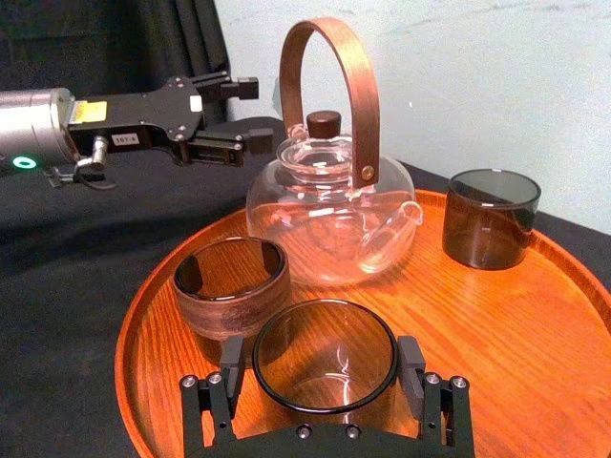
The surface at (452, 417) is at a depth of 140 mm.
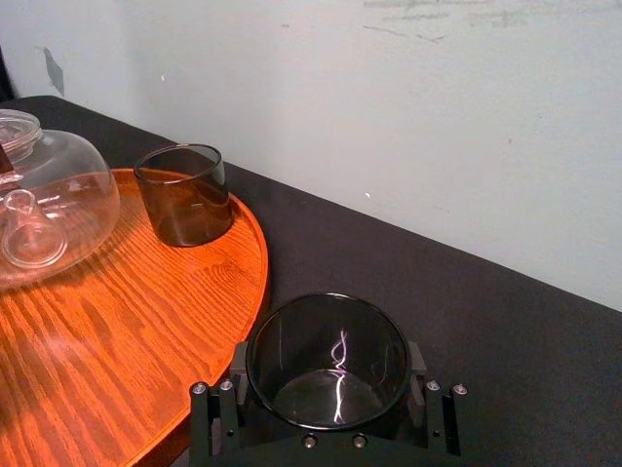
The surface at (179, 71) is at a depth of 474 mm.
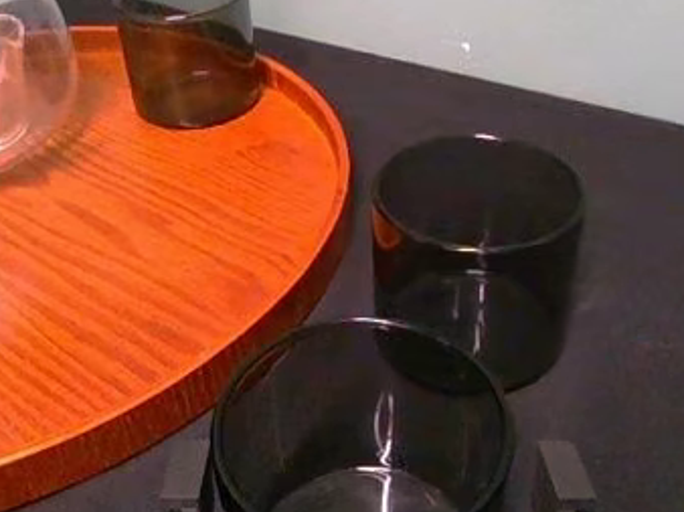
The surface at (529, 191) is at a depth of 287 mm.
